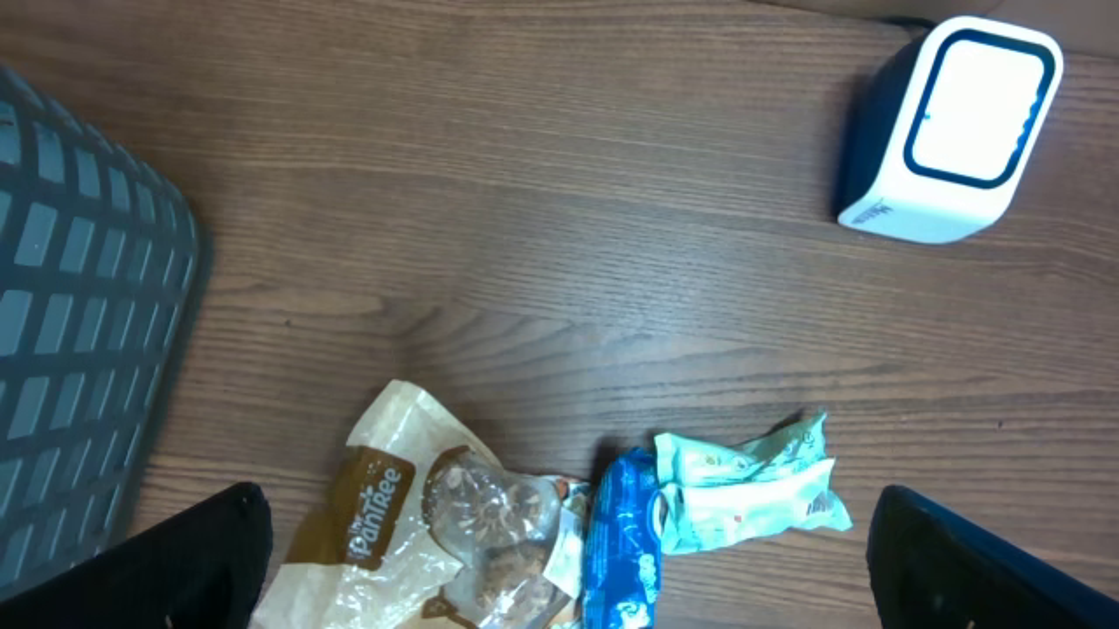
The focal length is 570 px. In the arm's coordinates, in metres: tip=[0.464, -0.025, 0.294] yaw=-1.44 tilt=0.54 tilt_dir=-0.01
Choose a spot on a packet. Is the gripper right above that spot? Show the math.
Packet: pixel (441, 544)
Going straight down, the gripper lands at: (524, 398)
Error right in the image ≈ -0.050 m
Error up in the image ≈ -0.087 m
Image right, in the arm's axes = (cos(yaw), sin(yaw)) = (cos(-1.44), sin(-1.44)) = (0.130, -0.991)
Image up, in the arm's axes = (-sin(yaw), cos(yaw)) = (0.991, 0.130)
Move = error right · image right + error up · image up = -0.050 · (0.130, -0.991) + (-0.087) · (0.991, 0.130) = (-0.093, 0.038) m
New position = tip + move = (0.464, -0.025) + (-0.093, 0.038) = (0.371, 0.013) m
Length of the move = √((-0.093)² + 0.038²) = 0.100 m
Lined up (within 0.02 m)? 0.100 ≥ 0.02, so no
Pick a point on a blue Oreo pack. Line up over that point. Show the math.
Blue Oreo pack: pixel (623, 540)
Going straight down, the gripper lands at: (524, 398)
Error right in the image ≈ 0.062 m
Error up in the image ≈ -0.084 m
Image right, in the arm's axes = (cos(yaw), sin(yaw)) = (cos(-1.44), sin(-1.44)) = (0.130, -0.991)
Image up, in the arm's axes = (-sin(yaw), cos(yaw)) = (0.991, 0.130)
Move = error right · image right + error up · image up = 0.062 · (0.130, -0.991) + (-0.084) · (0.991, 0.130) = (-0.075, -0.072) m
New position = tip + move = (0.464, -0.025) + (-0.075, -0.072) = (0.389, -0.097) m
Length of the move = √((-0.075)² + (-0.072)²) = 0.104 m
Lined up before moving (within 0.02 m)? 0.104 ≥ 0.02, so no
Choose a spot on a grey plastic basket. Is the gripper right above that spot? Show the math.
Grey plastic basket: pixel (98, 228)
Going straight down, the gripper lands at: (524, 398)
Error right in the image ≈ -0.206 m
Error up in the image ≈ 0.086 m
Image right, in the arm's axes = (cos(yaw), sin(yaw)) = (cos(-1.44), sin(-1.44)) = (0.130, -0.991)
Image up, in the arm's axes = (-sin(yaw), cos(yaw)) = (0.991, 0.130)
Move = error right · image right + error up · image up = -0.206 · (0.130, -0.991) + 0.086 · (0.991, 0.130) = (0.058, 0.215) m
New position = tip + move = (0.464, -0.025) + (0.058, 0.215) = (0.522, 0.190) m
Length of the move = √(0.058² + 0.215²) = 0.223 m
Lined up (within 0.02 m)? 0.223 ≥ 0.02, so no
